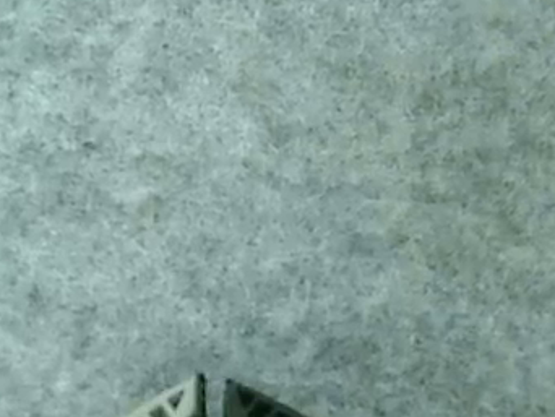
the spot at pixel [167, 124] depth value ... 155 mm
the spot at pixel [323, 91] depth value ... 164 mm
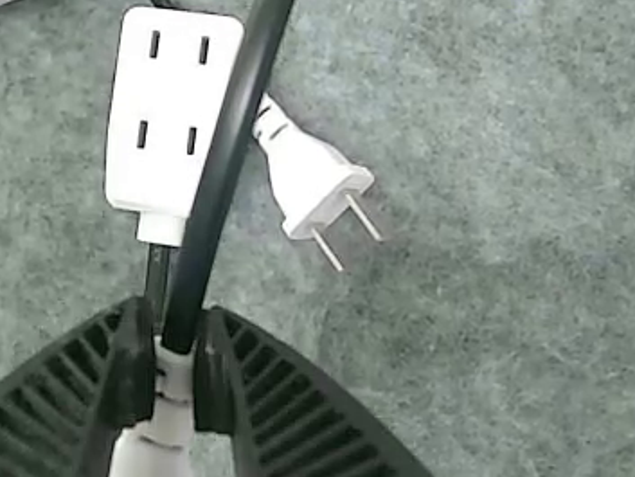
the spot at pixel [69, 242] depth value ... 205 mm
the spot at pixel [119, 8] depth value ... 220 mm
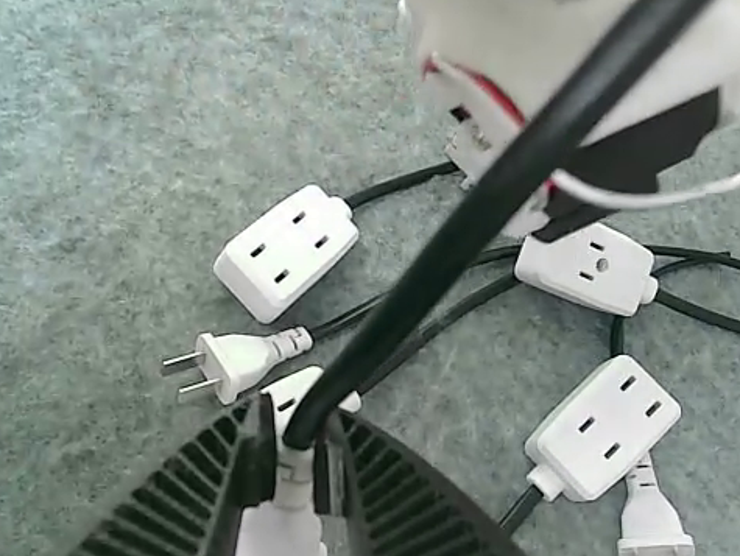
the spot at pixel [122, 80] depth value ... 280 mm
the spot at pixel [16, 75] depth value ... 270 mm
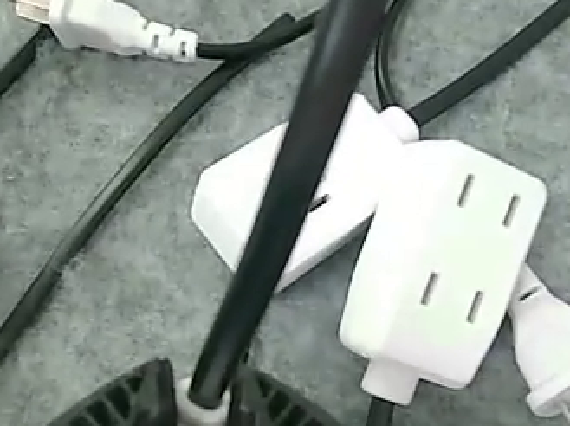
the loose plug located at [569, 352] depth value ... 170 mm
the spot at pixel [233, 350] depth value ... 121 mm
